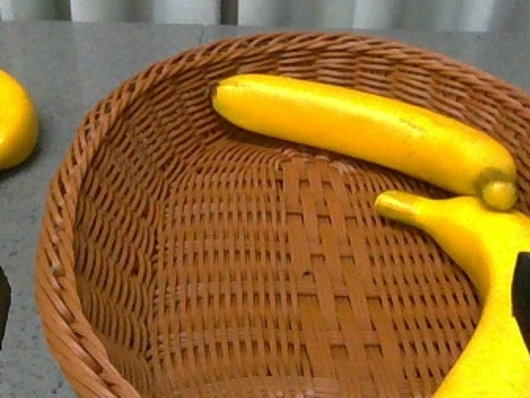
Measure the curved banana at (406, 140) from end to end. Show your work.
Physical size ≈ 17.8 cm
Edges: (220, 81), (515, 176)
Size in pixels = sqrt((515 - 220)^2 + (176 - 81)^2) = 310 px
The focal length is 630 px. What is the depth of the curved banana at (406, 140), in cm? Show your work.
Distance from the camera = focal length * physical size / size in pixels = 630 * 17.8 / 310 = 36.2 cm
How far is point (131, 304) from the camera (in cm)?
27.6
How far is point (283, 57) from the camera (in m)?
0.418
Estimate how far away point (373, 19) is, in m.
0.634
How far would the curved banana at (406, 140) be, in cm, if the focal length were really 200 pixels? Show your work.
Distance from the camera = focal length * physical size / size in pixels = 200 * 17.8 / 310 = 11.5 cm
